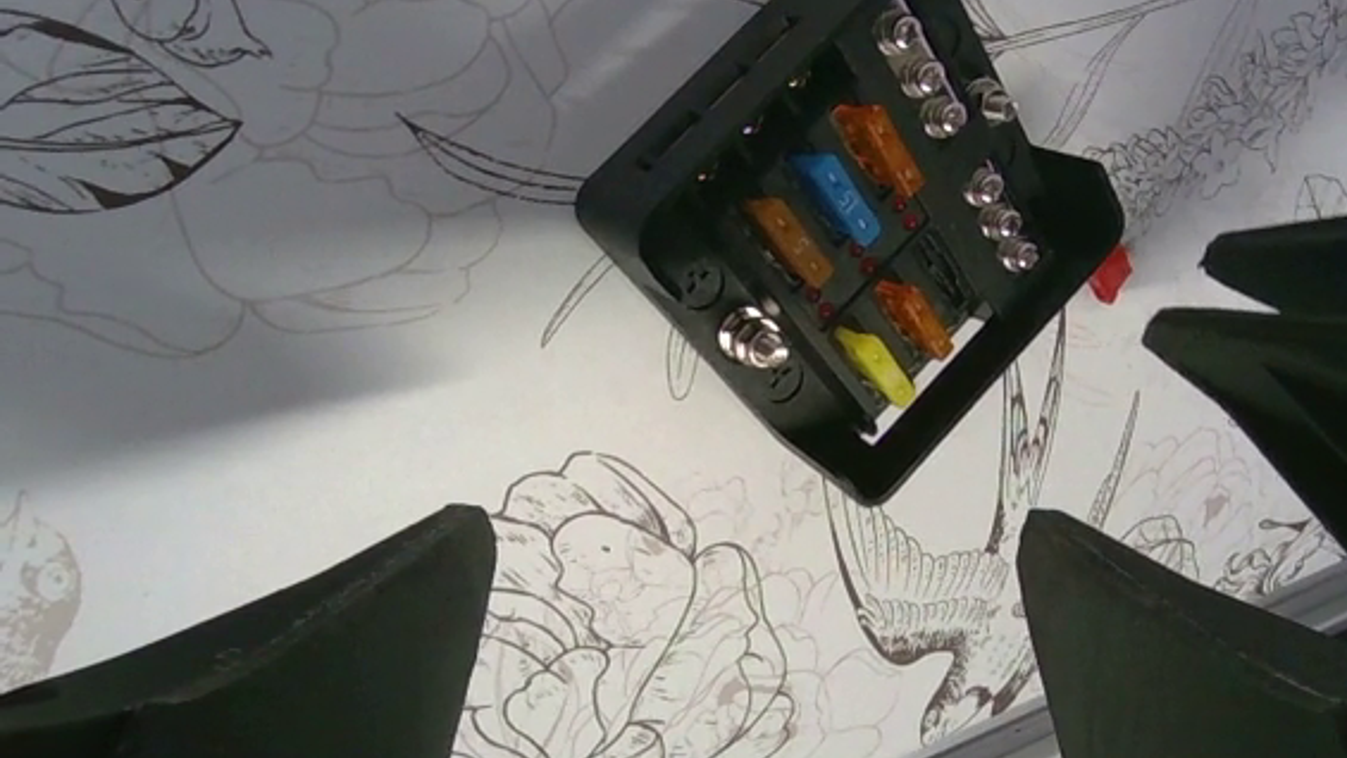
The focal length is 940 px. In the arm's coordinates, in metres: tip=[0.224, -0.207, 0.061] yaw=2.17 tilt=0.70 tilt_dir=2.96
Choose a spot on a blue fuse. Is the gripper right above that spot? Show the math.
Blue fuse: at (818, 170)
Going straight down, the gripper lands at: (595, 407)
Error right in the image ~ 0.031 m
Error up in the image ~ 0.050 m
Image right, in the arm's axes = (cos(yaw), sin(yaw)) = (cos(2.17), sin(2.17)) = (-0.564, 0.826)
Image up, in the arm's axes = (-sin(yaw), cos(yaw)) = (-0.826, -0.564)
Move = error right * image right + error up * image up = 0.031 * (-0.564, 0.826) + 0.050 * (-0.826, -0.564) = (-0.059, -0.003) m
Target = tip + move = (0.224, -0.207) + (-0.059, -0.003) = (0.165, -0.210) m
Distance to move = sqrt((-0.059)**2 + (-0.003)**2) = 0.059 m
Lined up (within 0.02 m)? 0.059 >= 0.02, so no
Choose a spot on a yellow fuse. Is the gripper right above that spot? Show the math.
Yellow fuse: at (866, 351)
Going straight down, the gripper lands at: (595, 407)
Error right in the image ~ 0.044 m
Error up in the image ~ 0.015 m
Image right, in the arm's axes = (cos(yaw), sin(yaw)) = (cos(2.17), sin(2.17)) = (-0.564, 0.826)
Image up, in the arm's axes = (-sin(yaw), cos(yaw)) = (-0.826, -0.564)
Move = error right * image right + error up * image up = 0.044 * (-0.564, 0.826) + 0.015 * (-0.826, -0.564) = (-0.037, 0.028) m
Target = tip + move = (0.224, -0.207) + (-0.037, 0.028) = (0.187, -0.179) m
Distance to move = sqrt((-0.037)**2 + 0.028**2) = 0.046 m
Lined up (within 0.02 m)? 0.046 >= 0.02, so no
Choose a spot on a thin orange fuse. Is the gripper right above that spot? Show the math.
Thin orange fuse: at (771, 213)
Going straight down, the gripper lands at: (595, 407)
Error right in the image ~ 0.021 m
Error up in the image ~ 0.044 m
Image right, in the arm's axes = (cos(yaw), sin(yaw)) = (cos(2.17), sin(2.17)) = (-0.564, 0.826)
Image up, in the arm's axes = (-sin(yaw), cos(yaw)) = (-0.826, -0.564)
Move = error right * image right + error up * image up = 0.021 * (-0.564, 0.826) + 0.044 * (-0.826, -0.564) = (-0.048, -0.007) m
Target = tip + move = (0.224, -0.207) + (-0.048, -0.007) = (0.176, -0.214) m
Distance to move = sqrt((-0.048)**2 + (-0.007)**2) = 0.049 m
Lined up (within 0.02 m)? 0.049 >= 0.02, so no
